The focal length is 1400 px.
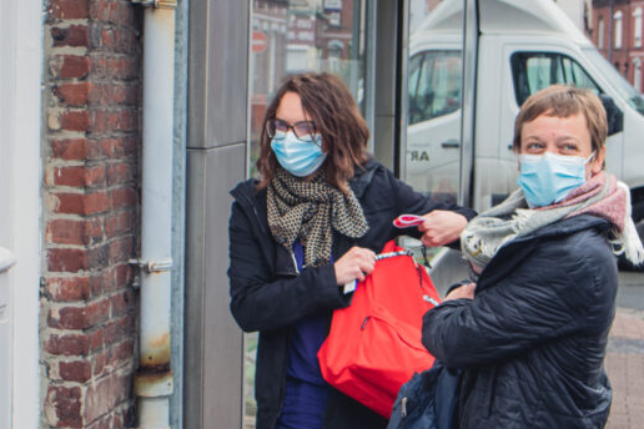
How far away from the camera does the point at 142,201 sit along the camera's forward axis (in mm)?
4285

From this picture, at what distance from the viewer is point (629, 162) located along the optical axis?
1482 cm

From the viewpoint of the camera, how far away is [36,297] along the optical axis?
399 cm

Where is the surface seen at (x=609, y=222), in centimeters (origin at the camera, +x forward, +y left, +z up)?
(334, -68, -2)

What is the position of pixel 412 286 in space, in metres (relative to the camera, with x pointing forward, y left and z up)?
(3.90, -0.25, -0.20)

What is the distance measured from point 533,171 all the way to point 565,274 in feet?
1.02

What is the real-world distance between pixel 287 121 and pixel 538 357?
1.10m

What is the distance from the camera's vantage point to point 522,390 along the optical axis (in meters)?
3.24

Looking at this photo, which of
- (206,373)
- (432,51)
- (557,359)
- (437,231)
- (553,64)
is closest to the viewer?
(557,359)

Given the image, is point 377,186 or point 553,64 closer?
point 377,186

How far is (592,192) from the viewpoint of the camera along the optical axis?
10.9 feet

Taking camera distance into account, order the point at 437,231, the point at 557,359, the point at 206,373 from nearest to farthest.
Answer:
1. the point at 557,359
2. the point at 437,231
3. the point at 206,373

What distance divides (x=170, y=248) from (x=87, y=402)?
1.83ft

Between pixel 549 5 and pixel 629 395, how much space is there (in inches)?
279

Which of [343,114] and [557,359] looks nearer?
[557,359]

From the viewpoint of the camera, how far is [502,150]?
1455 centimetres

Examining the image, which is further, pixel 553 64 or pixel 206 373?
pixel 553 64

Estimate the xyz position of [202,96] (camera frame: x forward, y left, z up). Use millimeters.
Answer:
(4473, 379, 374)

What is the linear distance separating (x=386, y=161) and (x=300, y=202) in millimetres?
4255

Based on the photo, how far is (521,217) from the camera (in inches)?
131

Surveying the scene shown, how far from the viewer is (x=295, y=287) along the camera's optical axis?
384 cm

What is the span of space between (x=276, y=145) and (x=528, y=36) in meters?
11.5

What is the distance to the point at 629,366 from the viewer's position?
399 inches
